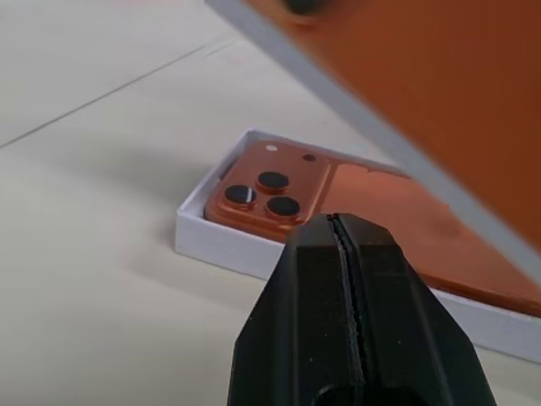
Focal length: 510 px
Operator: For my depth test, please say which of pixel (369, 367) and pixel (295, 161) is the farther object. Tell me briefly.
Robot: Between pixel (369, 367) and pixel (295, 161), the greater distance from the camera belongs to pixel (295, 161).
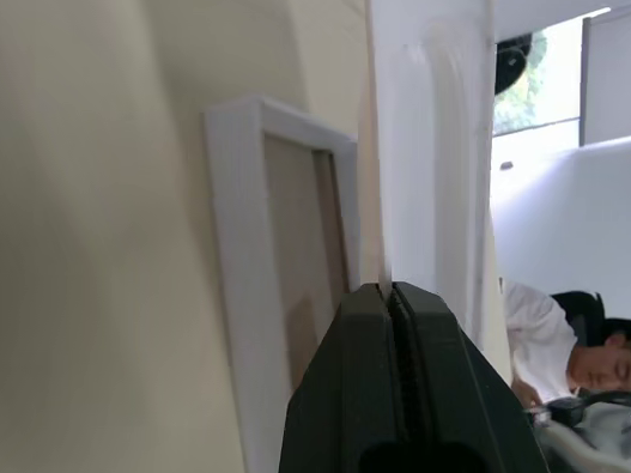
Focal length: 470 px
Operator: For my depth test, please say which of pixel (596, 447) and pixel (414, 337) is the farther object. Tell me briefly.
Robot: Between pixel (596, 447) and pixel (414, 337), the greater distance from the camera belongs to pixel (596, 447).
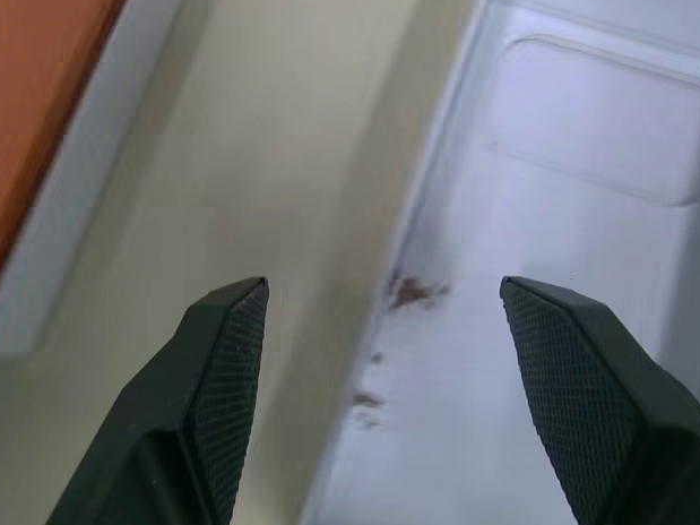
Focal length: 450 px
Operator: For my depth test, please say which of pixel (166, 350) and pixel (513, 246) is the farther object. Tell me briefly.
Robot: Between pixel (166, 350) and pixel (513, 246), the greater distance from the camera belongs to pixel (513, 246).
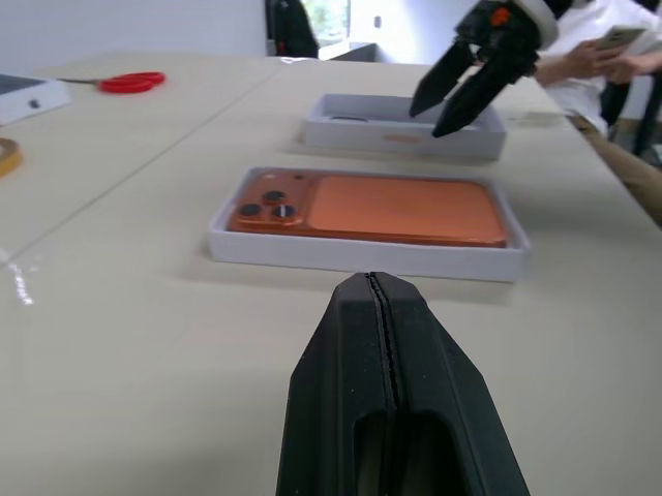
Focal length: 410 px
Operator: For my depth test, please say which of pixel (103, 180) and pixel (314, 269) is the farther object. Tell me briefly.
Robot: Between pixel (103, 180) and pixel (314, 269), the greater distance from the camera belongs to pixel (103, 180).
